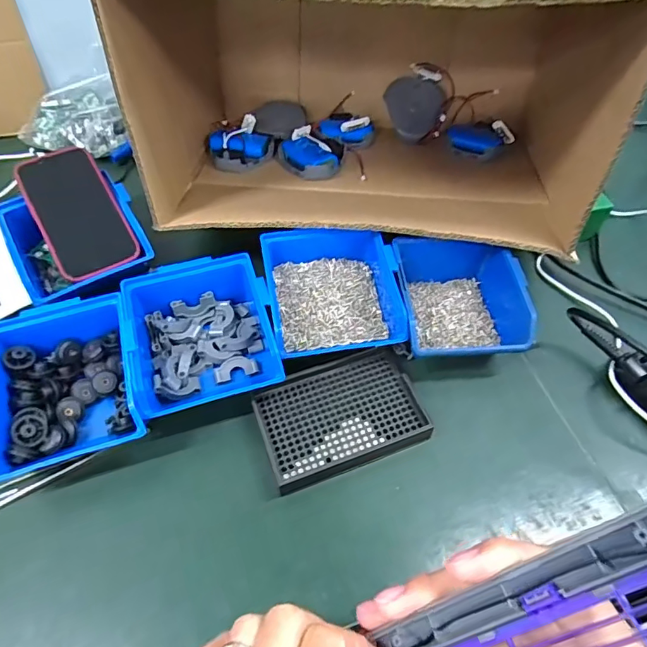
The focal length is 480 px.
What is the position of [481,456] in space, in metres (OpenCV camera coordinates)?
(0.129, 0.109, 0.390)

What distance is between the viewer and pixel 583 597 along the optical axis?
0.592 ft

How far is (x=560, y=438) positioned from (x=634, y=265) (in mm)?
271

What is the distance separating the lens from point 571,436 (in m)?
0.41

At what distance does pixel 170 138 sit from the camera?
1.591 ft

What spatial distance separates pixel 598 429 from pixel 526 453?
0.261 ft

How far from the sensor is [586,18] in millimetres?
503

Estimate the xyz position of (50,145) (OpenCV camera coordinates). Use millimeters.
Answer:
(-356, -233, 621)

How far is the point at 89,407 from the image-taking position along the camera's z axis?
0.41 meters

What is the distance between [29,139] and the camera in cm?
63.7

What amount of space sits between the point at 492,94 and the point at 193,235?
16.23 inches

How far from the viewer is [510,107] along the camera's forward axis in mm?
602

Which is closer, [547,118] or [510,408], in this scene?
[510,408]

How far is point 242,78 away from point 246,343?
0.40 meters

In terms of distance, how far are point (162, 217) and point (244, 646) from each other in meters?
0.37

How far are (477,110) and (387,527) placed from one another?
20.41 inches

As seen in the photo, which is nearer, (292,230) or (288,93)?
(292,230)

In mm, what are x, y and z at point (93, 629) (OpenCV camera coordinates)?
(-159, 212, 329)

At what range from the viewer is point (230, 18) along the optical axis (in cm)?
58.7

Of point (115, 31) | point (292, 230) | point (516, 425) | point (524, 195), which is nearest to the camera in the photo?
point (115, 31)

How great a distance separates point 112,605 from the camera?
33.8cm

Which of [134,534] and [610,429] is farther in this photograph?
[610,429]

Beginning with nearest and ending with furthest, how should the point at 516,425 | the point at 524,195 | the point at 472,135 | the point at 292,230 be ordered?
the point at 516,425 → the point at 292,230 → the point at 524,195 → the point at 472,135
